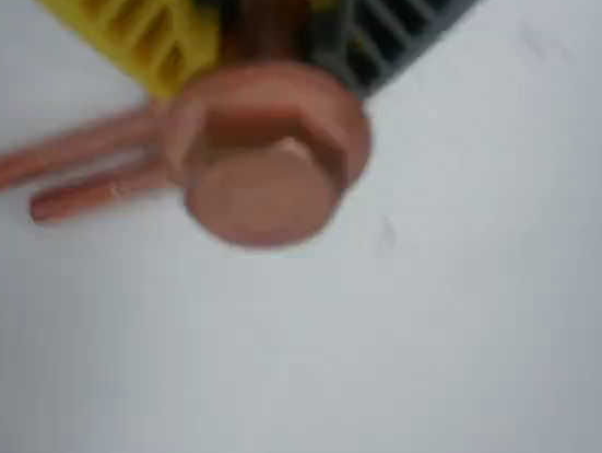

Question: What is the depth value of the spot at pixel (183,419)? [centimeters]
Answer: 26.8

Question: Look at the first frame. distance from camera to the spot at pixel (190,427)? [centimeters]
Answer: 26.8

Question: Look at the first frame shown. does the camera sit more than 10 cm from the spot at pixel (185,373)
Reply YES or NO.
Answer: YES

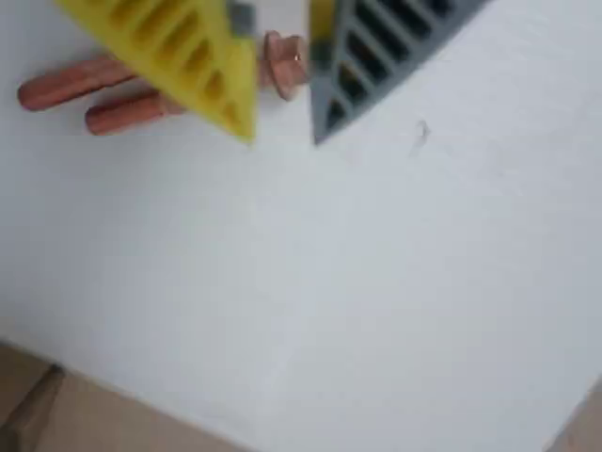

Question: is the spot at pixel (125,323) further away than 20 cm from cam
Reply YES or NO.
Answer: YES

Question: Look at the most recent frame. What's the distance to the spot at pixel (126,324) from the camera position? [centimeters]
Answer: 25.1

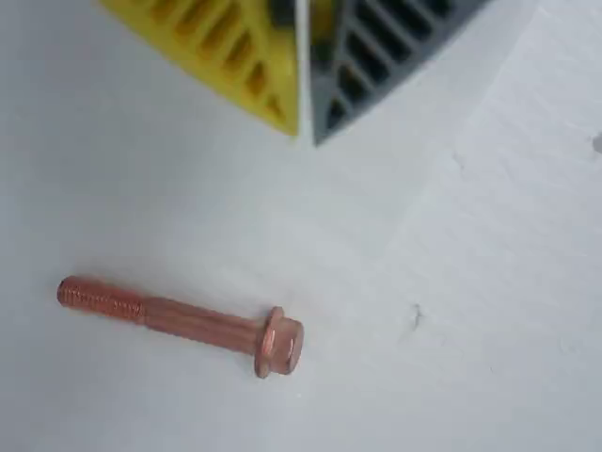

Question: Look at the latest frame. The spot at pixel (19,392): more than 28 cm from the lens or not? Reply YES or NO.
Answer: NO

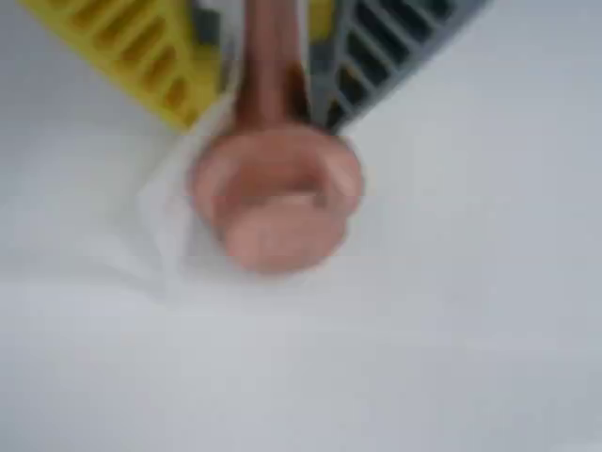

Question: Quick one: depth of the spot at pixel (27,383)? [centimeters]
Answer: 15.8

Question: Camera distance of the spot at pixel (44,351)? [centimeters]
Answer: 15.3

